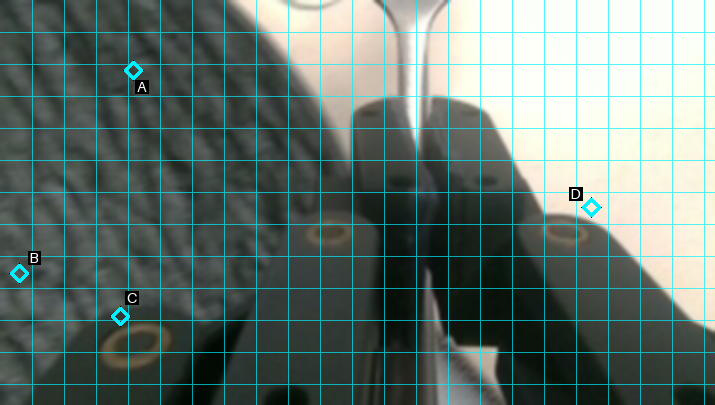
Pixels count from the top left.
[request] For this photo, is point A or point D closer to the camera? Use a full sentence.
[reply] Of point A and point D, the shallower in depth is point A.
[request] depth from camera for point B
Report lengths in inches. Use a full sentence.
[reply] The distance between the camera and point B comes out to 5.1 inches.
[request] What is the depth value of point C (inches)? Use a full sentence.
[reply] Point C appears at a camera distance of 2.7 inches.
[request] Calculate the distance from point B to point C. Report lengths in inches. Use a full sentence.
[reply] A straight line from point B to point C would be 3.1 inches long.
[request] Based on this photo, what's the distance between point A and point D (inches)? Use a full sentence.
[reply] Taking depth into account, point A and point D are 4.8 inches apart.
